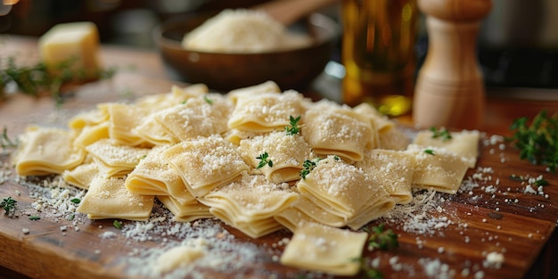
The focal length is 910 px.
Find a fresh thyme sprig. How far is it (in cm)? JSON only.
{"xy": [382, 238], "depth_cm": 53.3}
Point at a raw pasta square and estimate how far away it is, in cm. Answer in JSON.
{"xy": [324, 250], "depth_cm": 52.0}
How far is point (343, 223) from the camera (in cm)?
54.7
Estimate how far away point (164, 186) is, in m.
0.574
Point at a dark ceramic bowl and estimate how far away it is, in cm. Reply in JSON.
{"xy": [247, 63], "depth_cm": 75.2}
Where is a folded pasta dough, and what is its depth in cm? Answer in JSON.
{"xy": [251, 199], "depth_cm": 55.3}
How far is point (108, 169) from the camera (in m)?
0.599
